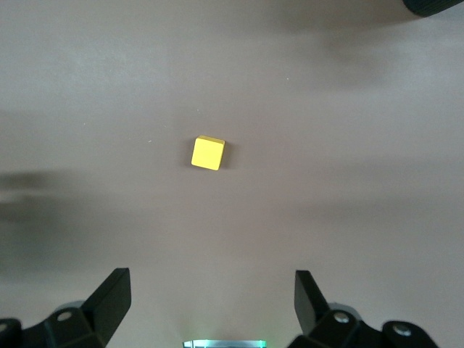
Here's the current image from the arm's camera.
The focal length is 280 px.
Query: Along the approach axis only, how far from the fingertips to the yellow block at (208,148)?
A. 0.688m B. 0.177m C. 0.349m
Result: C.
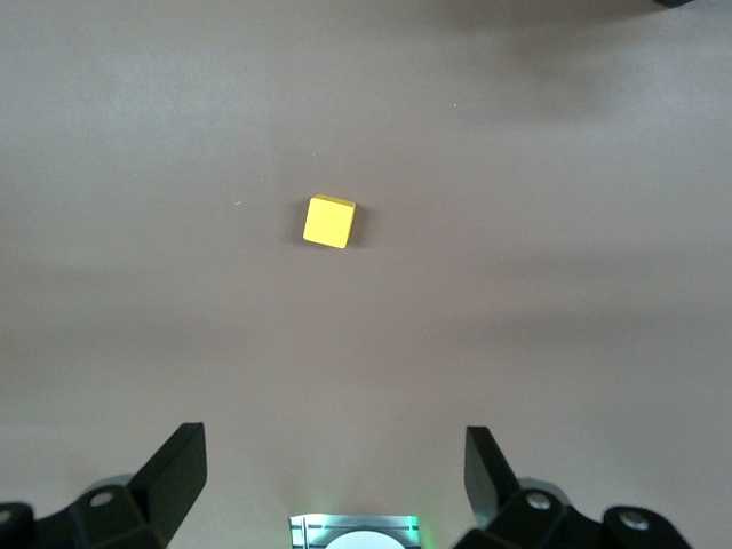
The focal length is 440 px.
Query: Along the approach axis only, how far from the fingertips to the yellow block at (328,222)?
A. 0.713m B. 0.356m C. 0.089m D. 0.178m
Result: B.
